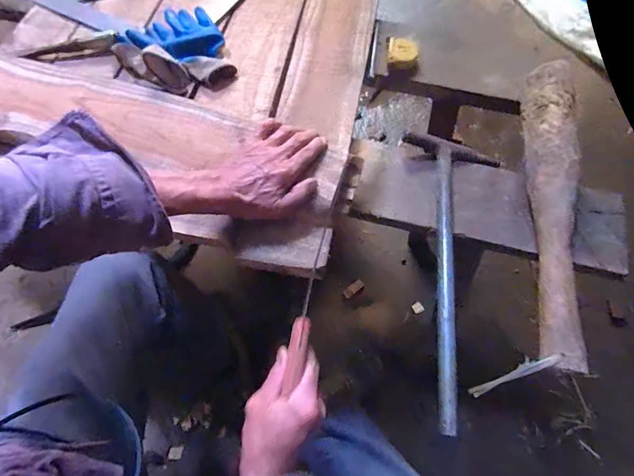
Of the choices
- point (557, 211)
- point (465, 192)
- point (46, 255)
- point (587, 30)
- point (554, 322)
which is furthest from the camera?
point (587, 30)

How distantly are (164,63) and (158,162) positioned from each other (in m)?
0.19

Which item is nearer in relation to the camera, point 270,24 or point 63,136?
point 63,136

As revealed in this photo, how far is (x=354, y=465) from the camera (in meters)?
0.57

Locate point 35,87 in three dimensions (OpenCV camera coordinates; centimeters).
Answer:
(-43.0, -23.0, 54.3)

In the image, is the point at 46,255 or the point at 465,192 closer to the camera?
the point at 46,255

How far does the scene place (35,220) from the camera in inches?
11.33

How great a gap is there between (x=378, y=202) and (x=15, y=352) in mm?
1020

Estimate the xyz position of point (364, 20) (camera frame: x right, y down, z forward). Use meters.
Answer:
(0.087, -0.401, 0.655)

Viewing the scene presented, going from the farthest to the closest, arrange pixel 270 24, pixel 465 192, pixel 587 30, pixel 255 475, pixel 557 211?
pixel 587 30 > pixel 270 24 > pixel 465 192 > pixel 557 211 > pixel 255 475

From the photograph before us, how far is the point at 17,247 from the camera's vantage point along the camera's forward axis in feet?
0.93

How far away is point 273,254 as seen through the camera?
1.561ft

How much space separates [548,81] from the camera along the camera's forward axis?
1.788 feet

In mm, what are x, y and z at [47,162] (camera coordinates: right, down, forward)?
(-229, -65, 302)

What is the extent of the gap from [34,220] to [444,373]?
17.23 inches

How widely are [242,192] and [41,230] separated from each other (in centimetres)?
20.6

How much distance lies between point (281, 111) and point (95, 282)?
0.79m

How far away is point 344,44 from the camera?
628mm

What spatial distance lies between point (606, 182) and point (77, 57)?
2.915ft

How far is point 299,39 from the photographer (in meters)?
0.64

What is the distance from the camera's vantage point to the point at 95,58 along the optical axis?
62.5 cm

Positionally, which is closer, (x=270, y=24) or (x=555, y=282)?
(x=555, y=282)

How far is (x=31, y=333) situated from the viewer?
0.94 meters
